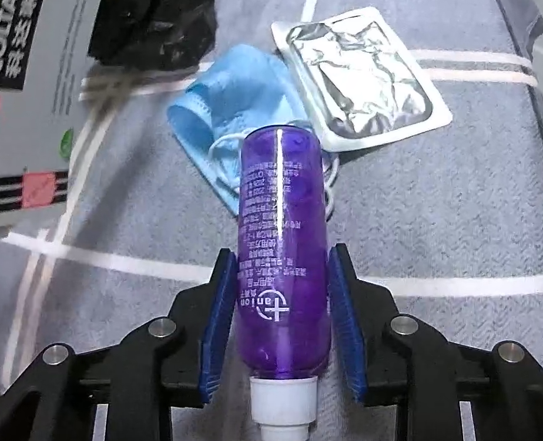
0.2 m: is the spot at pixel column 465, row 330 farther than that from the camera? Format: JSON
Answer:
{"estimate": false}
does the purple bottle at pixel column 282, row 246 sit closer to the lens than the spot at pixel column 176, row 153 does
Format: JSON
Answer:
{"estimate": true}
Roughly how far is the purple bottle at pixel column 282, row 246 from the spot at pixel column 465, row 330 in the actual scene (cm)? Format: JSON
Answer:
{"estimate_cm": 7.6}
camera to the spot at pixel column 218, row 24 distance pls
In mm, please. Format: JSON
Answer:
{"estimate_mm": 218}
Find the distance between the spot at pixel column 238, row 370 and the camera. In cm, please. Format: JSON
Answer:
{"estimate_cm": 13.1}
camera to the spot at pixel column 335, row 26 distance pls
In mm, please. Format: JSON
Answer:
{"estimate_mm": 186}
